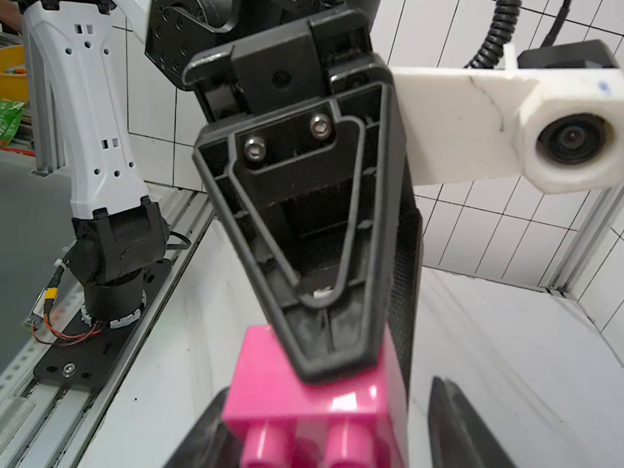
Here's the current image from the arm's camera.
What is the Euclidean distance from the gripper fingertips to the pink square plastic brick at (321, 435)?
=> 0.7 inches
